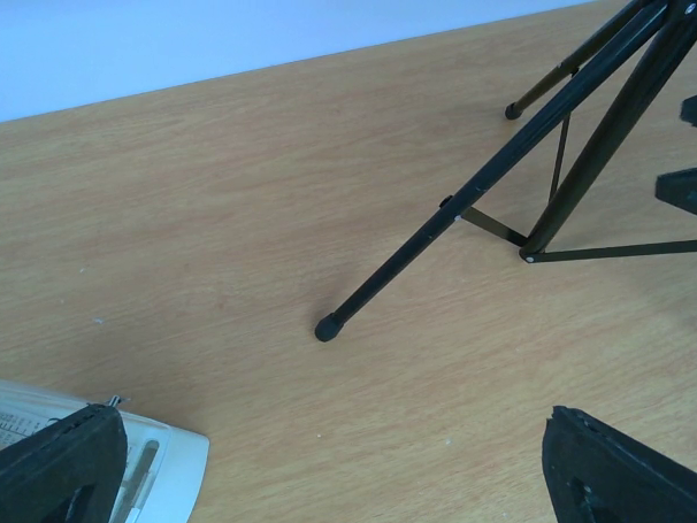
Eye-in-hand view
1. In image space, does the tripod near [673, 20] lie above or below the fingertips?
Above
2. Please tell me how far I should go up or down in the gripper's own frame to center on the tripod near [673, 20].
Up 8.7 cm
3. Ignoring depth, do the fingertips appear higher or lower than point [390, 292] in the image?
Lower
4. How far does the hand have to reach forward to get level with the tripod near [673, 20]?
17.8 cm
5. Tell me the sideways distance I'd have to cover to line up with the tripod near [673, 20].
Right 16.1 cm
